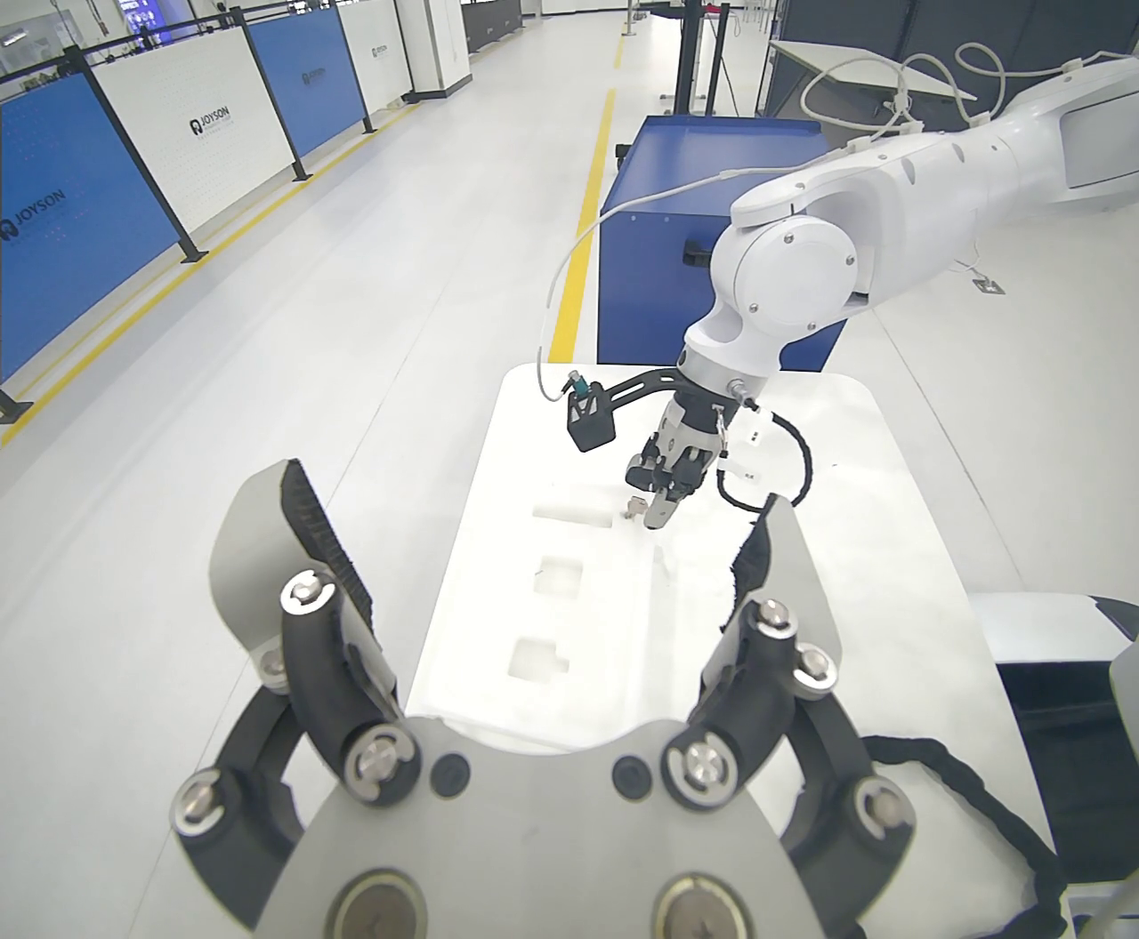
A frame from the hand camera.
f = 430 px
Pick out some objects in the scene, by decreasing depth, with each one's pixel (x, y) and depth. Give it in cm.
- white barrier panel: [375, 44], 412.8 cm
- blue barrier panel: [307, 65], 327.9 cm
- white barrier panel: [199, 113], 249.0 cm
- white table: [876, 70], 171.5 cm
- white table: [560, 621], 43.7 cm

